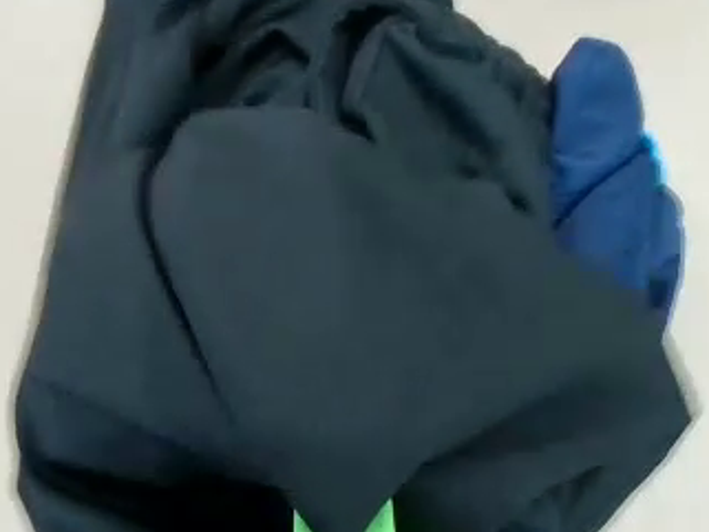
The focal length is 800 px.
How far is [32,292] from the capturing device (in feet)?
1.174

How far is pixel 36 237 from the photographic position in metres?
0.362

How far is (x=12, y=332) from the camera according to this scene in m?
0.354

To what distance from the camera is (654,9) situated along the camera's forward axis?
40.2 cm

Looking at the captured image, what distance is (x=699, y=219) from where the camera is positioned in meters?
0.385

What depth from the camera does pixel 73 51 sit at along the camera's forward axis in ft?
1.233

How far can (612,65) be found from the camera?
0.281 meters

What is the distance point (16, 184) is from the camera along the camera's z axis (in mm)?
364
